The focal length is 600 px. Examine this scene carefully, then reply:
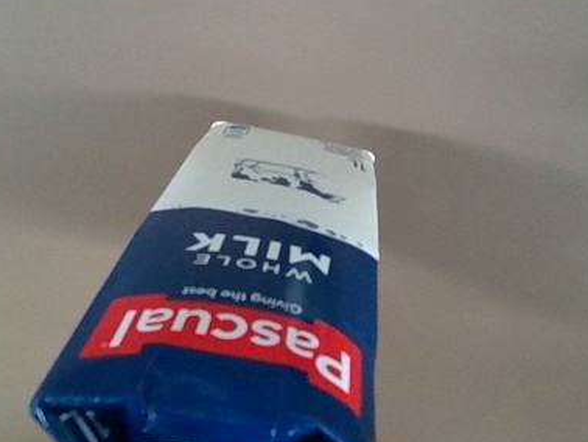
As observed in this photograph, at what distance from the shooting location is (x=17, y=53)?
0.364m

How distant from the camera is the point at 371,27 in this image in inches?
13.06

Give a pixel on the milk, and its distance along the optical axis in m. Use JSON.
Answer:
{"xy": [249, 318], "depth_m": 0.115}

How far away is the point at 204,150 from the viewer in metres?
0.186

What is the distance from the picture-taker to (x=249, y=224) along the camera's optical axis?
0.145 meters

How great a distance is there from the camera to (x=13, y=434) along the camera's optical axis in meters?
0.520

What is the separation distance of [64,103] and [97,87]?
0.026m

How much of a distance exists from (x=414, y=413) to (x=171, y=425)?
0.381 m

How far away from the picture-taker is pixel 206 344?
0.352ft

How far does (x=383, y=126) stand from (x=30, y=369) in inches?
13.56

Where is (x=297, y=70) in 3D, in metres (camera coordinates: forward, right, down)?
(0.347, 0.002, -0.086)

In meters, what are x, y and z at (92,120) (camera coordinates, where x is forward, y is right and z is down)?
(0.377, -0.129, -0.064)

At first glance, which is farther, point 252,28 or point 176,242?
point 252,28

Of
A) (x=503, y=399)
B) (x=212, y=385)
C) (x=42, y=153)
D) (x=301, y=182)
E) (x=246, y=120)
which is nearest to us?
(x=212, y=385)

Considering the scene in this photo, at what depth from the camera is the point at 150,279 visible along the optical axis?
0.125 m

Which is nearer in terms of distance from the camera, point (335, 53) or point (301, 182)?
point (301, 182)

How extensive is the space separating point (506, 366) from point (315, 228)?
0.318 m

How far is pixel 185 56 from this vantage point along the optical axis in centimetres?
35.2
